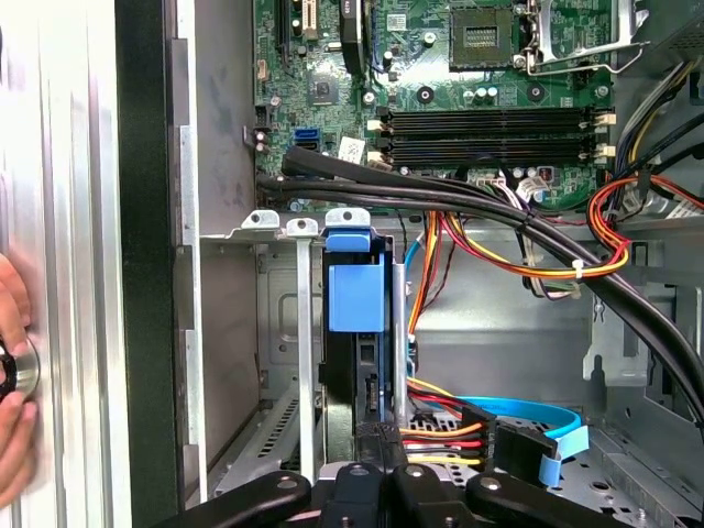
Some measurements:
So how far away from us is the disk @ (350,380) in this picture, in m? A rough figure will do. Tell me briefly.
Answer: Around 0.17m.
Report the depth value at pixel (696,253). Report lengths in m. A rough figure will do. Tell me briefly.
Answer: About 0.21m from the camera.
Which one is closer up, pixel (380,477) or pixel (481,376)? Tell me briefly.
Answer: Pixel (380,477) is nearer.
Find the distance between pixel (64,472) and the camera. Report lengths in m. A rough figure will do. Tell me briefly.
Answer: 0.35m, roughly.
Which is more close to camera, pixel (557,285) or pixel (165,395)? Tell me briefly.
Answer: Pixel (165,395) is closer to the camera.
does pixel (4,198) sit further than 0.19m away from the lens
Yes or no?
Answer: yes
